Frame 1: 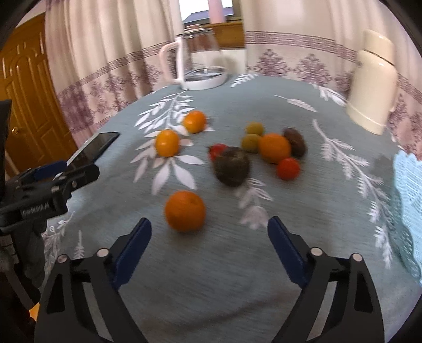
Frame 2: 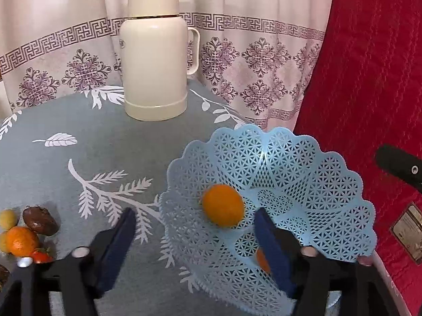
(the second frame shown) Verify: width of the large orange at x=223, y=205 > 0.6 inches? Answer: yes
